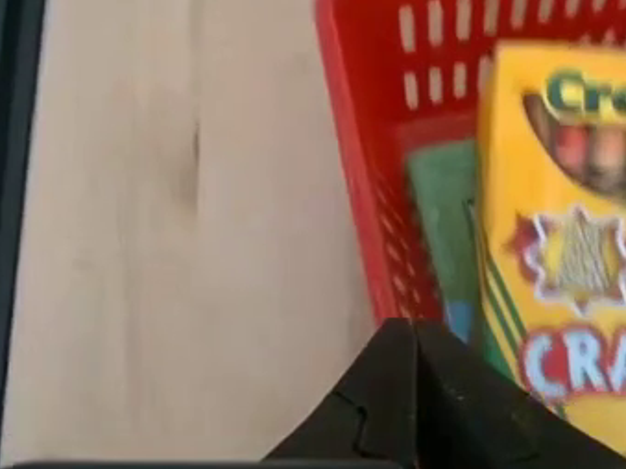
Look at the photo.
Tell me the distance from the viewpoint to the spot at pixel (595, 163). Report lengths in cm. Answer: Relative to the camera, the spot at pixel (595, 163) sits at a depth of 11.5 cm.
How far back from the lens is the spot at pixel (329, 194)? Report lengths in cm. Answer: From the viewpoint of this photo, the spot at pixel (329, 194) is 18.4 cm away.
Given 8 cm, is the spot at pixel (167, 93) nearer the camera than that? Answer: No.
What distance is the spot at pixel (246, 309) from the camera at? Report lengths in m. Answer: The spot at pixel (246, 309) lies at roughly 0.179 m from the camera.
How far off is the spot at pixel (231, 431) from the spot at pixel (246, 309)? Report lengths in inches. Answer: distance from the spot at pixel (246, 309) to the spot at pixel (231, 431) is roughly 1.4 in
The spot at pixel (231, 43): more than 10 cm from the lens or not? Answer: Yes.
